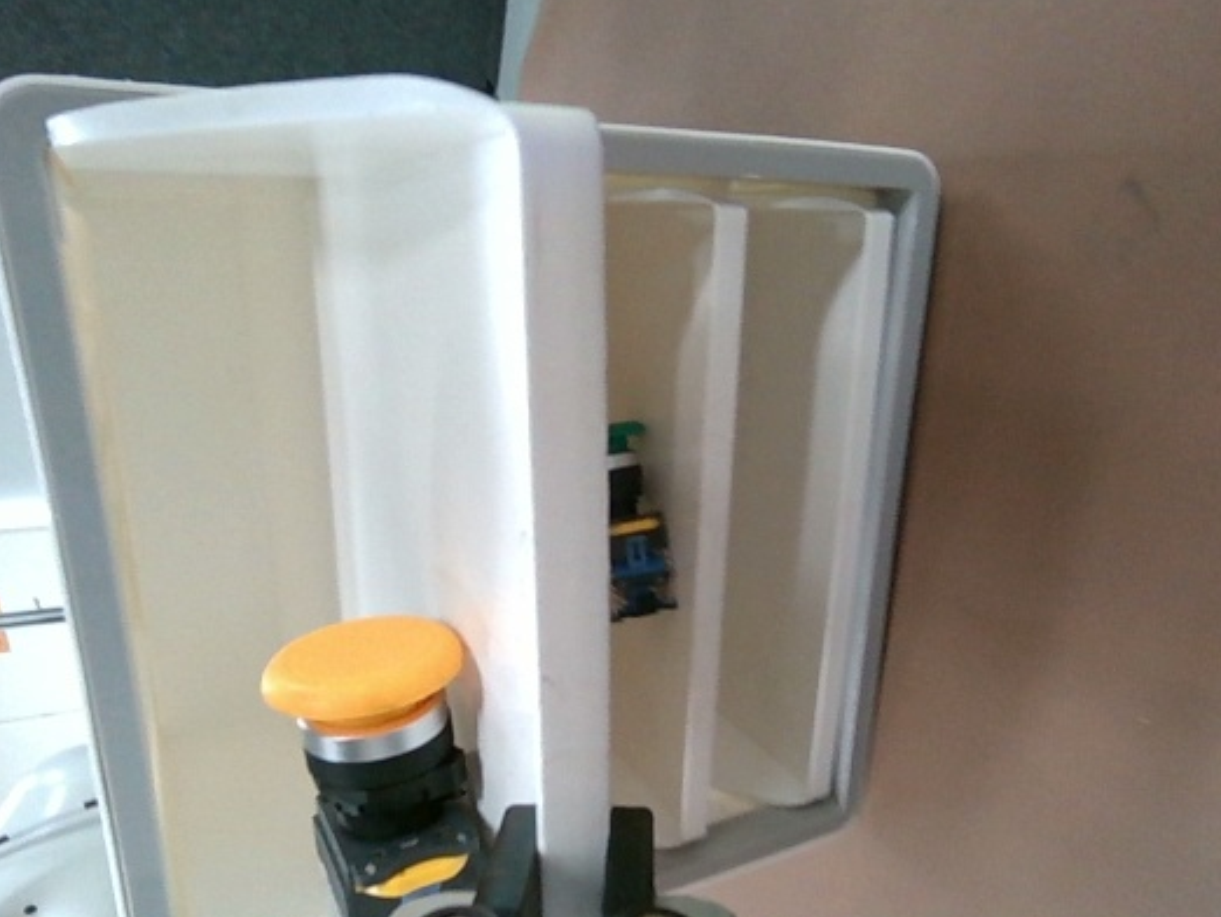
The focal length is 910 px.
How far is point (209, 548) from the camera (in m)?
0.247
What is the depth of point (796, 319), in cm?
36.5
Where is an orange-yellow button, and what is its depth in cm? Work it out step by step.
Pixel: (363, 674)
Opposite edges: (262, 686), (462, 666)
Size in pixels = sqrt((462 - 262)^2 + (686 - 666)^2) = 201 px
Physical size: about 4.3 cm
Depth = focal length * physical size / size in pixels = 910 * 4.3 / 201 = 19.5 cm
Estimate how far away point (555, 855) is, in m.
0.145
